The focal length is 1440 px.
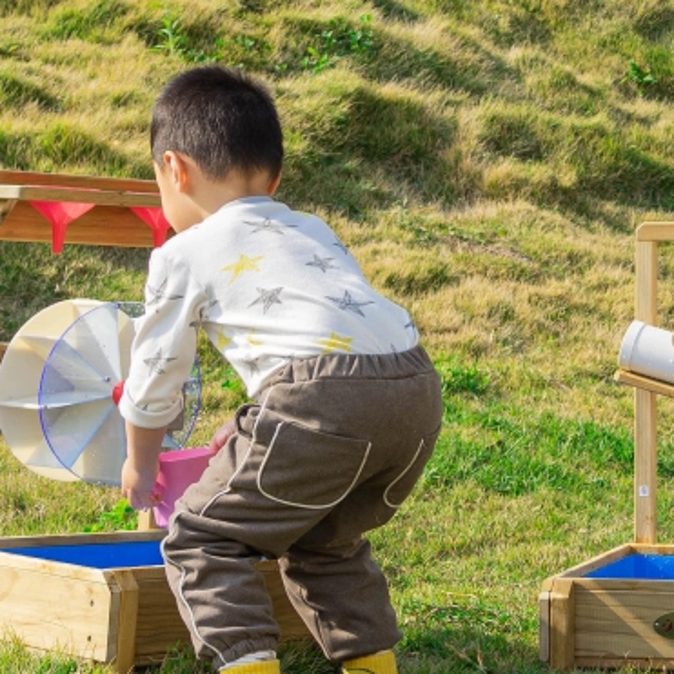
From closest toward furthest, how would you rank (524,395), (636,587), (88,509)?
(636,587), (88,509), (524,395)

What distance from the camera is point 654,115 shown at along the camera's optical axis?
1217 cm

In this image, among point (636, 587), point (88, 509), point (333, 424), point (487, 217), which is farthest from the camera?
point (487, 217)

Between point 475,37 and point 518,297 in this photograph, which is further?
point 475,37

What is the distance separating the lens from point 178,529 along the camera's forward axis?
3430 mm

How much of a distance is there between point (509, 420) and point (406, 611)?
8.46 feet

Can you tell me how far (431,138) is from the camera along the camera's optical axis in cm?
1052

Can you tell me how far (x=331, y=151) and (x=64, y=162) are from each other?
2228mm

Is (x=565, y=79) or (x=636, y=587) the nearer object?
(x=636, y=587)

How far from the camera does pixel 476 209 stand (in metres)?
10.0

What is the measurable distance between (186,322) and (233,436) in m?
0.30

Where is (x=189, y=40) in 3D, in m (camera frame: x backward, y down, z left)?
(-10.68, -2.19, 1.09)

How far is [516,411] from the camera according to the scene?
7219 mm

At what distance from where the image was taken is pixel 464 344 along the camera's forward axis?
8.07 metres

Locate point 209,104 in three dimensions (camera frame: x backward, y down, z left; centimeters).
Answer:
(-361, -58, 32)

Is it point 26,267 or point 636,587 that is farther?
point 26,267

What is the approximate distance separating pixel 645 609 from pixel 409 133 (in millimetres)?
6757

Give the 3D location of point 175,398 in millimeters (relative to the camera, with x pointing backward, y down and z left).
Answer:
(-3475, 149, 391)

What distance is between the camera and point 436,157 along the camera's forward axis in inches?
411

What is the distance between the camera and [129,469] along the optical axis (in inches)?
142

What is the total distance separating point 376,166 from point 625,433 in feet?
12.0

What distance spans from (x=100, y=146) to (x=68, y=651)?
17.8ft

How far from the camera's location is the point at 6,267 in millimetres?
7544
